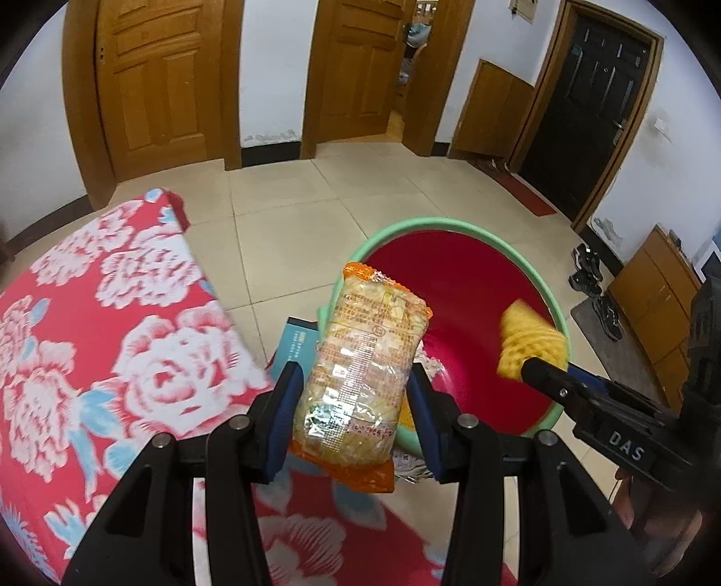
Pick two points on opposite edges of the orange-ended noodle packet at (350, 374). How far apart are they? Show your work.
Physical span: about 3.8 cm
Edge pixels: (314, 366), (405, 386)
Span in the image = sqrt((405 - 314)^2 + (386 - 366)^2) = 93 px
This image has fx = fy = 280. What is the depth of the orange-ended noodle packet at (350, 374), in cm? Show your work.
Depth = focal length * physical span / span in the image = 280 * 3.8 / 93 = 11.4 cm
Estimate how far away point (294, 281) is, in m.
0.927
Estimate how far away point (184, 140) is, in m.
1.220
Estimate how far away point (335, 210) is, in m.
1.214
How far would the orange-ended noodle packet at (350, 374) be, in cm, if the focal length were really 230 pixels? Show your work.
Depth = focal length * physical span / span in the image = 230 * 3.8 / 93 = 9.4 cm
